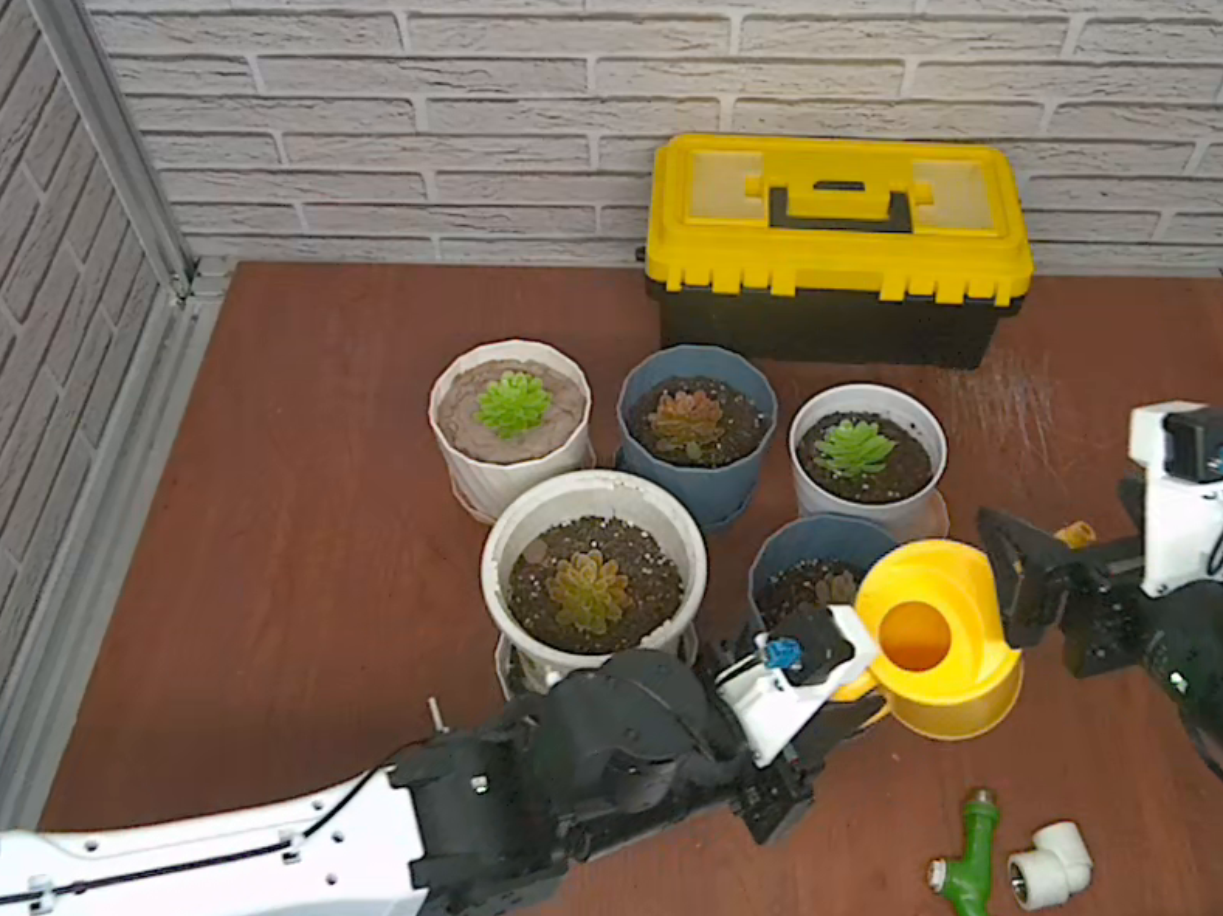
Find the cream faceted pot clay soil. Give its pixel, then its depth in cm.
(507, 414), 95.2 cm
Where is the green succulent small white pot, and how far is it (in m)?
(851, 448), 0.951 m
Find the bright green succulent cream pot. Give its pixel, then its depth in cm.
(515, 403), 95.3 cm
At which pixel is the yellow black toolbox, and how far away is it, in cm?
(822, 250), 101.9 cm
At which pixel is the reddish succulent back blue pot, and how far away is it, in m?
(685, 420), 0.966 m
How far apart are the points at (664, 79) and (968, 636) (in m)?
0.649
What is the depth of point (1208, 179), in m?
1.173
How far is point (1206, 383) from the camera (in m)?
1.131
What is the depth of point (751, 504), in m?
1.021
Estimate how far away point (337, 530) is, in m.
1.022
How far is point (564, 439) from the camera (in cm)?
94.0
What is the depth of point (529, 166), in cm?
116.2
